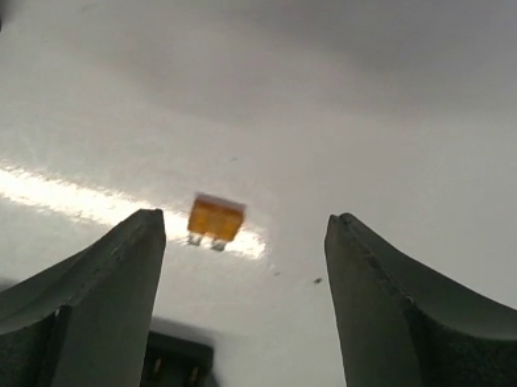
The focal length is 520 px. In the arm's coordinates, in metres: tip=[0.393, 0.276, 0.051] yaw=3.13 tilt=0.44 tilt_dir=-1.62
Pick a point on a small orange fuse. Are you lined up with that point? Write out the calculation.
Small orange fuse: pixel (216, 219)
Spot straight below the gripper: (237, 166)
Gap right in the picture ≈ -0.009 m
Gap up in the picture ≈ -0.021 m
Picture right, in the arm's axes = (cos(yaw), sin(yaw)) = (cos(3.13), sin(3.13)) = (-1.000, 0.012)
Picture up, in the arm's axes = (-sin(yaw), cos(yaw)) = (-0.012, -1.000)
Move = gap right × picture right + gap up × picture up = -0.009 × (-1.000, 0.012) + (-0.021) × (-0.012, -1.000) = (0.009, 0.021) m
Goal = tip + move = (0.393, 0.276) + (0.009, 0.021) = (0.402, 0.297) m
Length of the move = √(0.009² + 0.021²) = 0.023 m
Lined up (within 0.02 m)? 0.023 ≥ 0.02, so no
